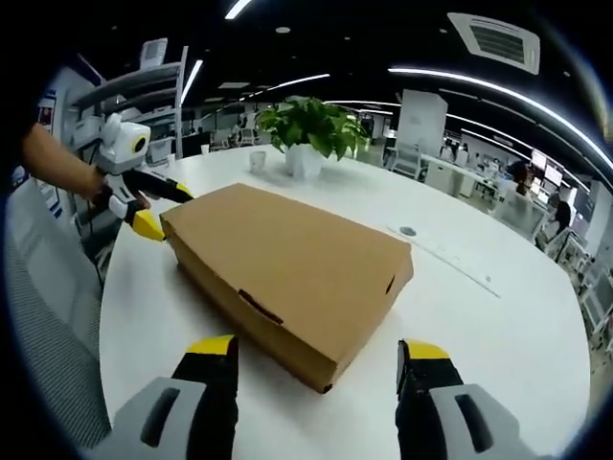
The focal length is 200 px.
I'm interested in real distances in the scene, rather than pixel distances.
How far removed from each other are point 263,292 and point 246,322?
50 mm

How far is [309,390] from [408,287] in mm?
200

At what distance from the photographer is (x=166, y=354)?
152 millimetres

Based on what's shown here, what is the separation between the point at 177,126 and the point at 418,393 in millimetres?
2320

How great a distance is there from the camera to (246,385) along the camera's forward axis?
0.15 m

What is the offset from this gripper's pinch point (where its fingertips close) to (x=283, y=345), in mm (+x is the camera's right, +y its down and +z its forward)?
(-35, 16, 3)

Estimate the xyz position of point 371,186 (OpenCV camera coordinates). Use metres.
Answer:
(0.200, -0.217, 0.695)

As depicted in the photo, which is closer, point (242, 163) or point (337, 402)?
point (337, 402)

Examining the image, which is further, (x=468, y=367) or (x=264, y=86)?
(x=264, y=86)

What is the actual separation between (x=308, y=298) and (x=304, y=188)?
51.8 centimetres

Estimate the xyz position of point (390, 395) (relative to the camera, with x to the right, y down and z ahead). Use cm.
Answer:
(7.1, 14.3, 14.6)

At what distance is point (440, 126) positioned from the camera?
12.638 feet

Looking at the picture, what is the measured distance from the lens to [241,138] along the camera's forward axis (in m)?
4.66

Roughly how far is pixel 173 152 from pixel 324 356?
2.54 meters

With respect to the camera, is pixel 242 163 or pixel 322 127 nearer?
pixel 322 127

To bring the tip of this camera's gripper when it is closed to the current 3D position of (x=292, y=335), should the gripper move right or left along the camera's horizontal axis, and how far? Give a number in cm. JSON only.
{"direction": "left", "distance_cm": 2.5}

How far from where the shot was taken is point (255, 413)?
0.12 metres

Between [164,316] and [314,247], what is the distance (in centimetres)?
21.0

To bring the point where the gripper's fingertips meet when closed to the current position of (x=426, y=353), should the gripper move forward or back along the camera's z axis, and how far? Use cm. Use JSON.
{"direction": "back", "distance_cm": 4.7}

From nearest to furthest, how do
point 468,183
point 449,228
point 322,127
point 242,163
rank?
point 449,228, point 322,127, point 242,163, point 468,183

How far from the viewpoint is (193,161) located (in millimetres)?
1051

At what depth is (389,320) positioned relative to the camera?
22.4 centimetres

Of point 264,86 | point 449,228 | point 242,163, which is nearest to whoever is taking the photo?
point 449,228

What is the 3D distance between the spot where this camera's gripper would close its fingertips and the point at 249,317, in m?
0.07

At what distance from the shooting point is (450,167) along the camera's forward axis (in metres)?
2.26

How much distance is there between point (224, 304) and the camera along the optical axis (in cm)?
17.8

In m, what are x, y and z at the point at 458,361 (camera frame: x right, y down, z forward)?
(0.169, 0.138, 0.167)
